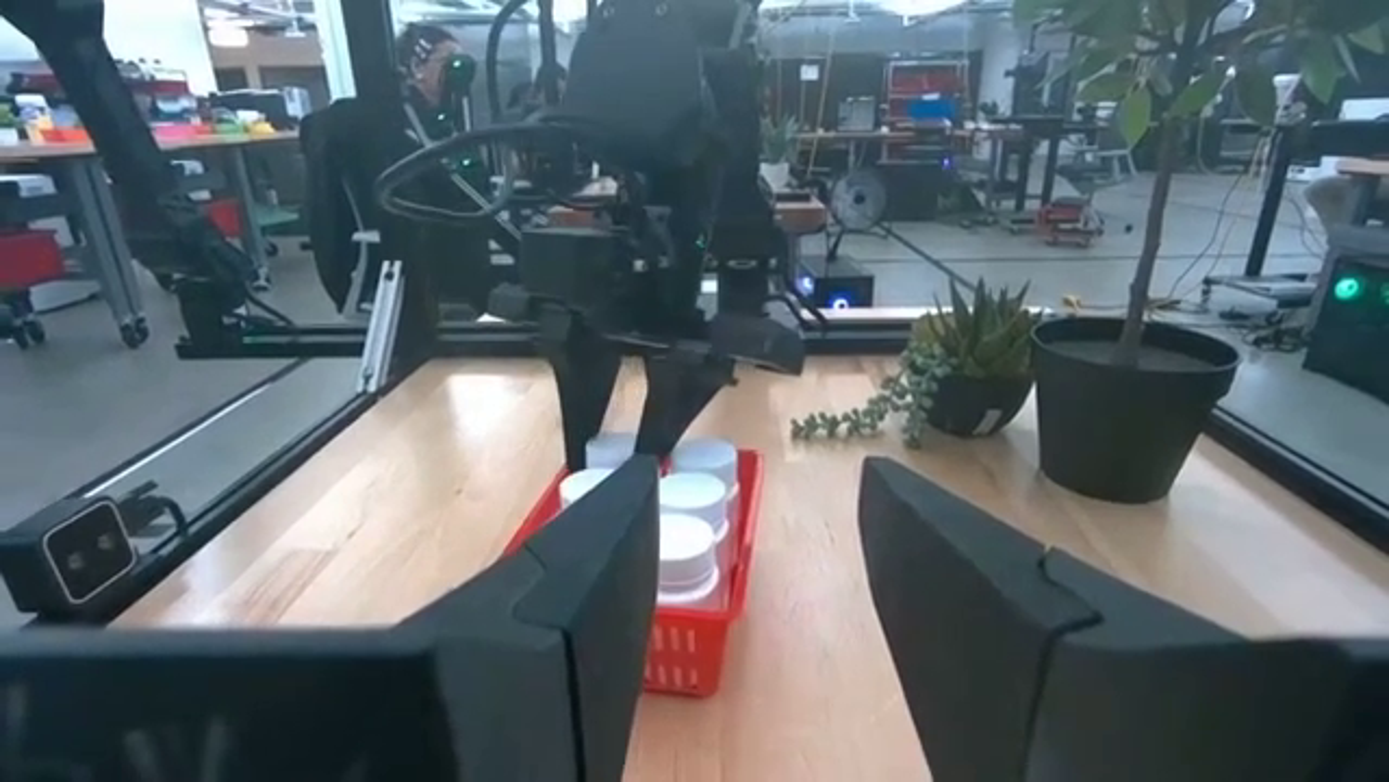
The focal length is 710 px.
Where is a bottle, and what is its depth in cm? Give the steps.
Pixel: (686, 578)
Edges: (691, 518), (691, 607)
Apparent size = 607 - 518 = 89 px
Actual size: about 3.8 cm
Distance from the camera = focal length * actual size / apparent size = 710 * 3.8 / 89 = 30.3 cm
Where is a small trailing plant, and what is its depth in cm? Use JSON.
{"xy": [971, 337], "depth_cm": 53.4}
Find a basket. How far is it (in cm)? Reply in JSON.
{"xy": [686, 641], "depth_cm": 28.3}
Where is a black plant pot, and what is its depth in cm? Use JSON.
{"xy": [1120, 413], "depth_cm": 43.9}
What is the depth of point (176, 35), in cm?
367.8
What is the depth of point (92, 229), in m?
3.311
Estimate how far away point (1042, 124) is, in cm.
419.9
